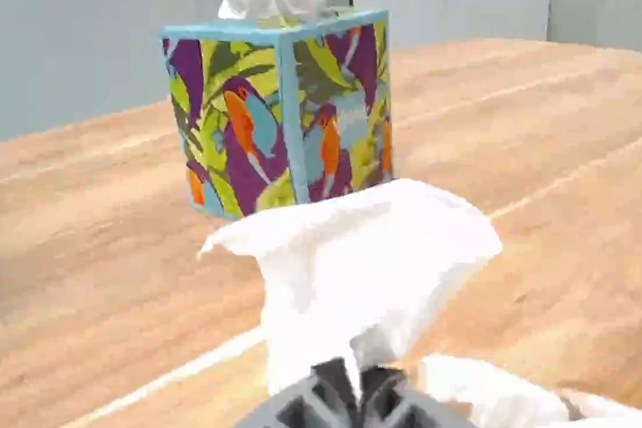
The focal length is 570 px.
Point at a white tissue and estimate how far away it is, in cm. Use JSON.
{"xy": [360, 268], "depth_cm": 14.4}
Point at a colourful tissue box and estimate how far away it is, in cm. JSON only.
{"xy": [277, 107], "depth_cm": 32.6}
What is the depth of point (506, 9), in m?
2.568
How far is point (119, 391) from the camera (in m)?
0.247
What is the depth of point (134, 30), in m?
1.852
